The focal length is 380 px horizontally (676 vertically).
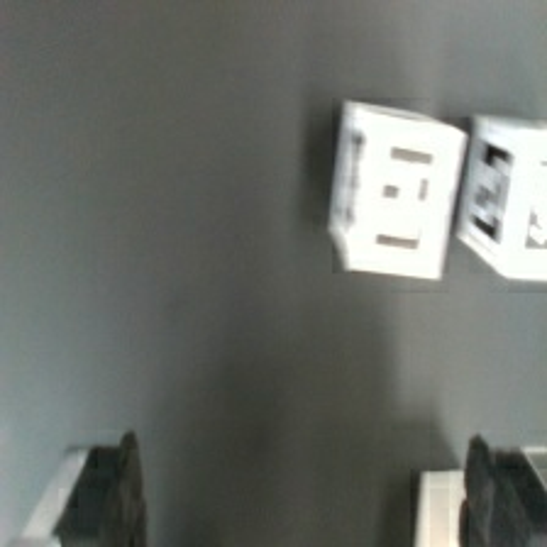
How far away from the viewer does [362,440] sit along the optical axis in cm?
18.3

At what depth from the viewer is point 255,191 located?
0.159m

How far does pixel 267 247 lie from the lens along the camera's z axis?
164 millimetres

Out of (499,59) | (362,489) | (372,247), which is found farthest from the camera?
(362,489)

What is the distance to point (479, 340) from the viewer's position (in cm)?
18.1

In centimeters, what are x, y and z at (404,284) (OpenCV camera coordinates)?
(5.7, 0.4, 17.2)

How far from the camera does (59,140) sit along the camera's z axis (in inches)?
5.84

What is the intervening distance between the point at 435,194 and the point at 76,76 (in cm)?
13.4

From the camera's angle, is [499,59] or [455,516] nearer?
[499,59]

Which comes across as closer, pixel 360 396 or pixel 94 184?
pixel 94 184

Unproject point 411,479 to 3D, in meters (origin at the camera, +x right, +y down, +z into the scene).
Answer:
(0.066, 0.058, 0.190)

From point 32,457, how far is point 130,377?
0.048 meters

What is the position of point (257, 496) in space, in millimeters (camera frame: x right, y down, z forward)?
(-9, 61, 183)

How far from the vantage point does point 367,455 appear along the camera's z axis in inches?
7.29

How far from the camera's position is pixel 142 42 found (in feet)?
0.478

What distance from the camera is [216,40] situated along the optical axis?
148 millimetres

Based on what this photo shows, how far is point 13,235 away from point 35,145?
0.075 feet

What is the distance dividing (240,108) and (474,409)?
0.136m

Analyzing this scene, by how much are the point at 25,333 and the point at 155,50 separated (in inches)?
3.35

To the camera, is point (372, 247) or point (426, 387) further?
point (426, 387)

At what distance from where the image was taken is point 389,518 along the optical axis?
192mm

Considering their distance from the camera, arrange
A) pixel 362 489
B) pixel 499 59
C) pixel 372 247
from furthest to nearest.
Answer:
pixel 362 489 > pixel 499 59 > pixel 372 247

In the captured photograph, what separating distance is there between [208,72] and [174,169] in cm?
2.6
